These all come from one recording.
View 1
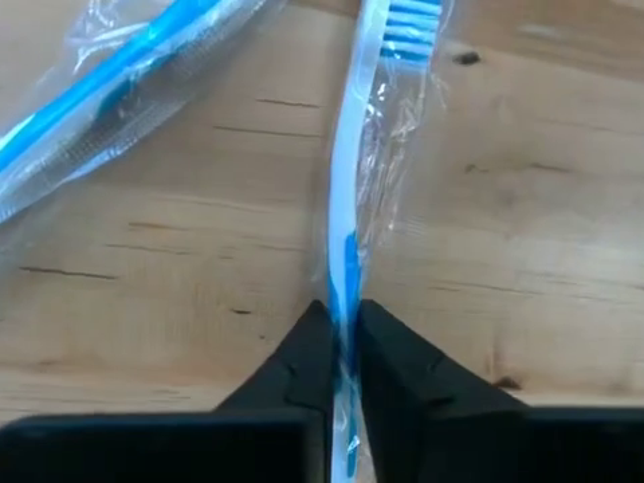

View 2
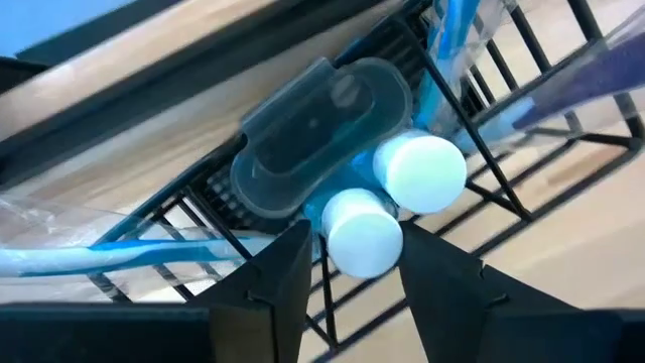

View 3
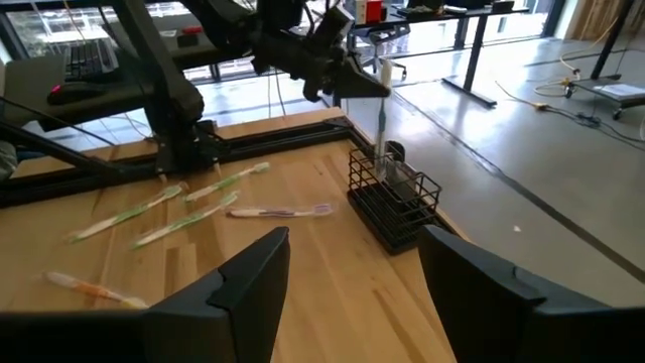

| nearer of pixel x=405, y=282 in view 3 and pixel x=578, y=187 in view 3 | pixel x=405, y=282 in view 3 |
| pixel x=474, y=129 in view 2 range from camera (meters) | 0.11 |
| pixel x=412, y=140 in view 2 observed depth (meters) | 0.09 |
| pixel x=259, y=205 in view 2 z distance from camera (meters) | 0.10 |
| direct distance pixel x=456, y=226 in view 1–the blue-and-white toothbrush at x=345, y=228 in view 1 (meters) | 0.03 |
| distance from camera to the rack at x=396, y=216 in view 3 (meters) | 0.53 |
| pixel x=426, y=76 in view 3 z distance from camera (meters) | 3.66 |
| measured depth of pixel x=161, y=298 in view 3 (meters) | 0.44 |
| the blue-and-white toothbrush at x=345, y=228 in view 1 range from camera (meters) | 0.09 |
